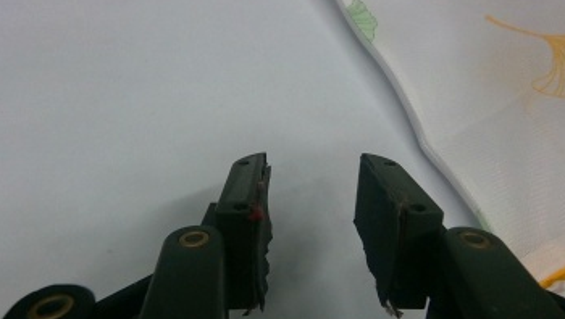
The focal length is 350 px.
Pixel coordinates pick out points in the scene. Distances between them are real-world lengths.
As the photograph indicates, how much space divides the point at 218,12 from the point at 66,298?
158 millimetres

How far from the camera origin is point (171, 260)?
0.208 ft

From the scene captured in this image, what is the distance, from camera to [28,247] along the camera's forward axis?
0.116 meters

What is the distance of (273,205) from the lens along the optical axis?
13.1cm

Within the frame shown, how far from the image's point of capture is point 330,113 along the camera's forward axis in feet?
0.506

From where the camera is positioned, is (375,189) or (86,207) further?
(86,207)

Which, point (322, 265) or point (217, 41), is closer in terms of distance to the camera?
point (322, 265)

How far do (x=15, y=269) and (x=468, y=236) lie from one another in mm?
135

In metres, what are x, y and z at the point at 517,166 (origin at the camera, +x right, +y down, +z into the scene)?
(0.098, 0.003, 0.146)

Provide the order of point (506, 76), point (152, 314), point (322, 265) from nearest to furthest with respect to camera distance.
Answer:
point (152, 314) < point (322, 265) < point (506, 76)

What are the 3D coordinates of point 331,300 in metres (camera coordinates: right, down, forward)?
(0.016, 0.047, 0.116)

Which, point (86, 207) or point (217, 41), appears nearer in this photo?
point (86, 207)

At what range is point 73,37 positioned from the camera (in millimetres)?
165

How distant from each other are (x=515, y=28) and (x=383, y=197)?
6.38 inches

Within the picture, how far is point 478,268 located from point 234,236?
0.047m

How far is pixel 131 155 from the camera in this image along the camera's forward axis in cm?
13.7

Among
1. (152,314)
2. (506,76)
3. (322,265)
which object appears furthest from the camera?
(506,76)

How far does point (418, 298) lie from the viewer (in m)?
0.078

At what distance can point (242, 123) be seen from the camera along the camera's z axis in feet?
0.486

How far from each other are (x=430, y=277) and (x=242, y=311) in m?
0.062

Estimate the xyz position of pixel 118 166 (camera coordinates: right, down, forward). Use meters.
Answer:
(-0.063, 0.003, 0.134)

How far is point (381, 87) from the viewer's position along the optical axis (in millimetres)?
163

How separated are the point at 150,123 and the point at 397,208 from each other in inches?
4.27
